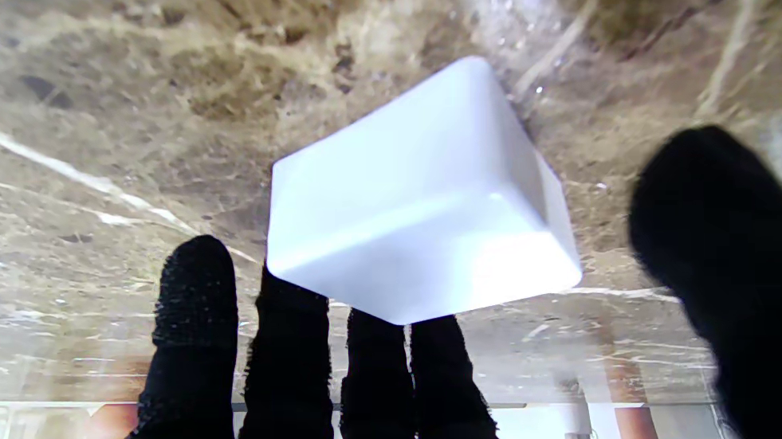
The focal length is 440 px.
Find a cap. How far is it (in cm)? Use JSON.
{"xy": [418, 197], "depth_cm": 7.8}
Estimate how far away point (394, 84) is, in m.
0.09
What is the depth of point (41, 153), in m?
0.10
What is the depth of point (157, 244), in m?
0.15
